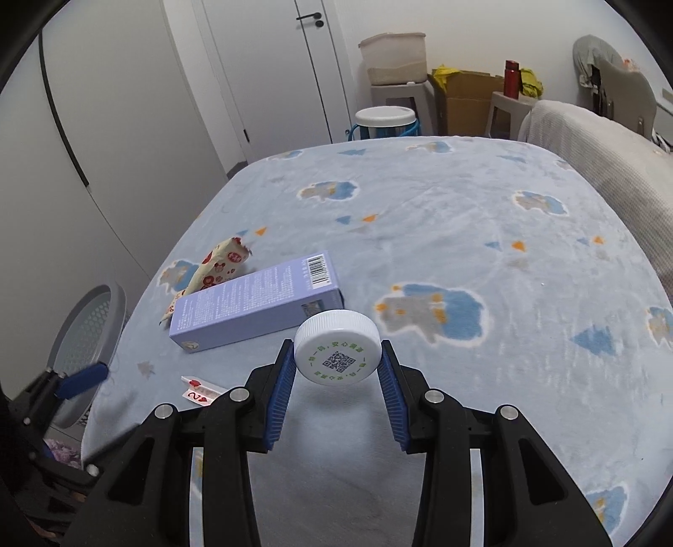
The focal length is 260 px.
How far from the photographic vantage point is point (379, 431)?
0.456ft

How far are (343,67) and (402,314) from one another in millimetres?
1674

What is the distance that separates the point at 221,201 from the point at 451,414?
456 millimetres

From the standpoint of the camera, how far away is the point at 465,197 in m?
0.277

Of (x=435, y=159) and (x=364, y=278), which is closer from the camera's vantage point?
(x=364, y=278)

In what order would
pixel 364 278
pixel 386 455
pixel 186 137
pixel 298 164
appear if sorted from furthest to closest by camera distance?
pixel 186 137
pixel 298 164
pixel 364 278
pixel 386 455

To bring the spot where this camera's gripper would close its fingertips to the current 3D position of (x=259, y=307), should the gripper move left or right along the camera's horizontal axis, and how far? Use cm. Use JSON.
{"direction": "left", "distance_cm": 5.8}

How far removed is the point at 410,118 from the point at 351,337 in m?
1.055

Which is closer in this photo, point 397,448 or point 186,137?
point 397,448

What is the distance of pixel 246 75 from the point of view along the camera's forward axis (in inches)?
49.62

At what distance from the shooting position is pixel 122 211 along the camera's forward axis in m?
0.481

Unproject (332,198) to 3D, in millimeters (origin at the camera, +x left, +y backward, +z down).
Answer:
(6, -327, -110)

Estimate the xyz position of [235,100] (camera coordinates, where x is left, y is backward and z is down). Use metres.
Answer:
(0.728, -1.415, -1.301)

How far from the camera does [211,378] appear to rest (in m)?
0.185

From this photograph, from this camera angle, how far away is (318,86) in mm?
1309

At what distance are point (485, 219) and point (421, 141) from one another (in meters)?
0.267

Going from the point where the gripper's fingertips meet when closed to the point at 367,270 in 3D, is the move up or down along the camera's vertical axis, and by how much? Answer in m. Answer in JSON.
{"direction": "up", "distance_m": 0.047}

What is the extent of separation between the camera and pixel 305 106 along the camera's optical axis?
1.433m

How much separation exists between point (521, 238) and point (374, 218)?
0.540 feet

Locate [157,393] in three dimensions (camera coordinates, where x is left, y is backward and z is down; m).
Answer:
(0.166, -0.180, 0.103)

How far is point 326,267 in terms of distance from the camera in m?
0.197

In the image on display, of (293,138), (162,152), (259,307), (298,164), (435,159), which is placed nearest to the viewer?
(259,307)

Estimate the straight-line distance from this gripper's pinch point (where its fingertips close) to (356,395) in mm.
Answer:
49

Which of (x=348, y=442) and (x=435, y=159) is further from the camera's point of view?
(x=435, y=159)

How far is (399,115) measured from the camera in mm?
860

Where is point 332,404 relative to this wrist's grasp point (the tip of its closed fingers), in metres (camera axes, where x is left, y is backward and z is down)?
(0.004, -0.028, 0.044)

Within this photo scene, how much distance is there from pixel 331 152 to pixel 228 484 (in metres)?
0.503
